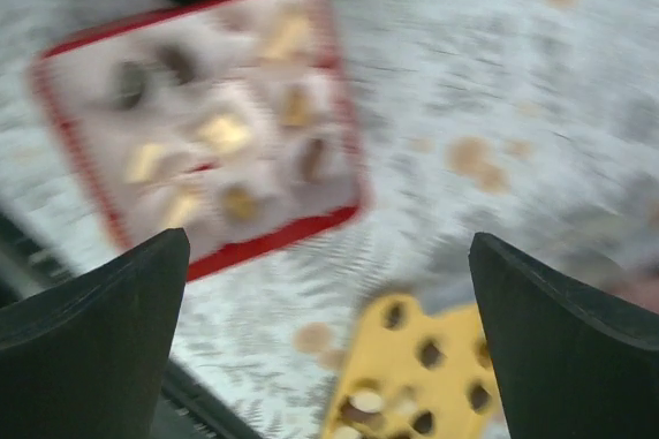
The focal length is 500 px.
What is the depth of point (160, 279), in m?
0.125
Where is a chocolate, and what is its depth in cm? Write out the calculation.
Pixel: (130, 73)
Endpoints: (131, 61), (131, 107)
Size in the image = 107 − 61 = 46 px
Real size ≈ 3.2 cm
Distance from the camera = focal length × real size ÷ size in the image = 500 × 3.2 ÷ 46 = 34.8 cm
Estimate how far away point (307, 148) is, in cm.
39.5
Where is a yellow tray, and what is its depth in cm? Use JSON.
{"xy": [436, 399], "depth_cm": 59.9}
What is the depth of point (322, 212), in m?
0.409
